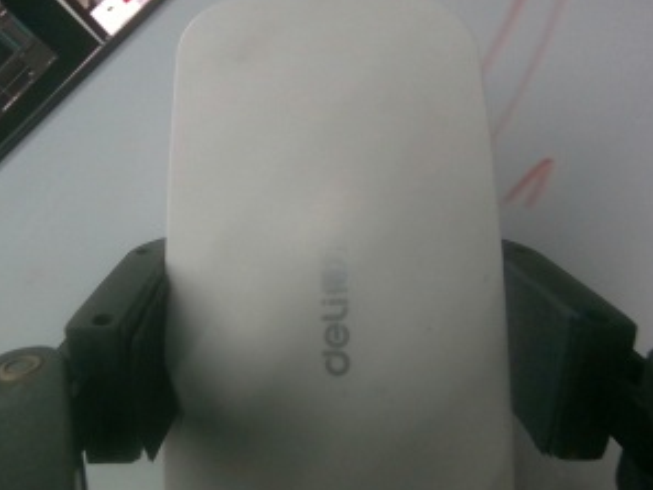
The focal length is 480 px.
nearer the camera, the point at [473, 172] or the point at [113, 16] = The point at [473, 172].
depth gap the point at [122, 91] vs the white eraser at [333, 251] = 3.2 cm.
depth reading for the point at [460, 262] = 8.9 cm.
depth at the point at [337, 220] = 8.9 cm.
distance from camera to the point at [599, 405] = 7.6 cm.
